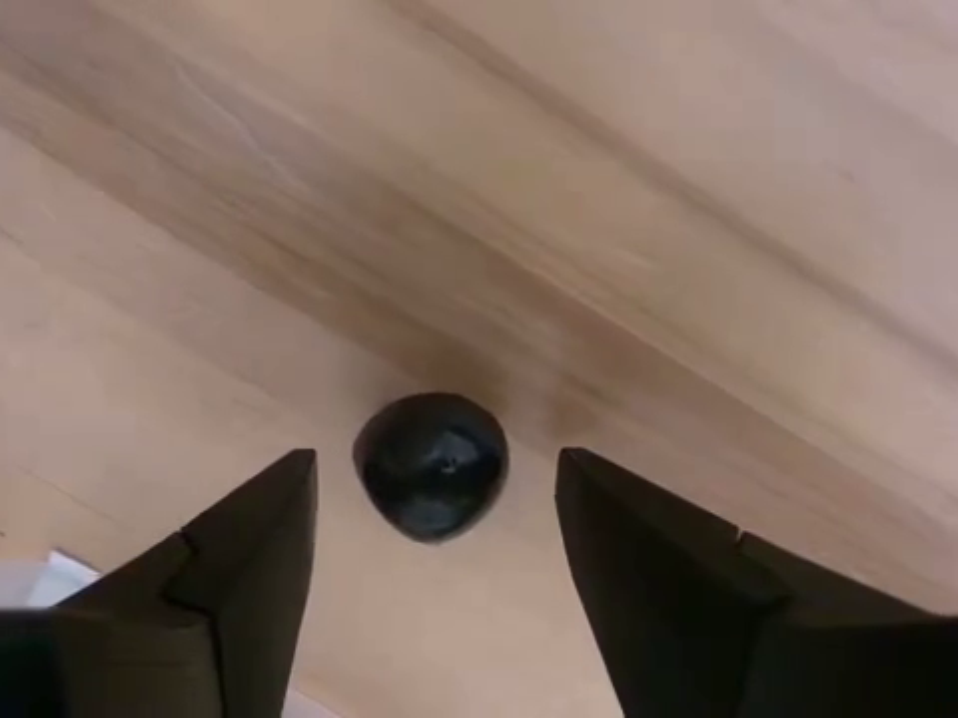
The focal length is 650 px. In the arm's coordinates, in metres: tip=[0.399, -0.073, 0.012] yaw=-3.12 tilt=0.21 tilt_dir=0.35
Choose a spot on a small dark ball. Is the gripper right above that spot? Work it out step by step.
Small dark ball: at (432, 463)
Going straight down, the gripper lands at: (452, 474)
Error right in the picture ≈ -0.004 m
Error up in the picture ≈ 0.002 m
Picture right, in the arm's axes = (cos(yaw), sin(yaw)) = (cos(-3.12), sin(-3.12)) = (-1.000, -0.022)
Picture up, in the arm's axes = (-sin(yaw), cos(yaw)) = (0.022, -1.000)
Move = error right · picture right + error up · picture up = -0.004 · (-1.000, -0.022) + 0.002 · (0.022, -1.000) = (0.004, -0.002) m
Target = tip + move = (0.399, -0.073) + (0.004, -0.002) = (0.403, -0.075) m
Distance to move = √(0.004² + (-0.002)²) = 0.004 m
Lined up (within 0.02 m)? 0.004 < 0.02, so yes
